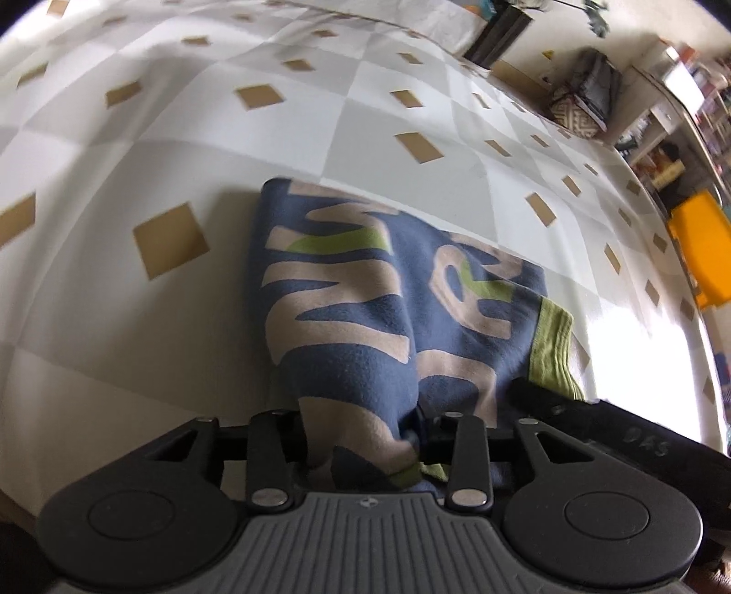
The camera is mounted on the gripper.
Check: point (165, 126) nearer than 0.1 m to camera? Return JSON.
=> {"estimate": false}
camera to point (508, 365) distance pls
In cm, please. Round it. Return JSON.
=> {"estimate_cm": 19}
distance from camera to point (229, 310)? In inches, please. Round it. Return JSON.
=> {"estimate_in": 7}
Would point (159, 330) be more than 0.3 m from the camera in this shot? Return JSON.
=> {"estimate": false}
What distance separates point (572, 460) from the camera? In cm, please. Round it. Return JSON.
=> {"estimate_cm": 7}
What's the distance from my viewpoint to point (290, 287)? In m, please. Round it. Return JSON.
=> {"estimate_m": 0.14}
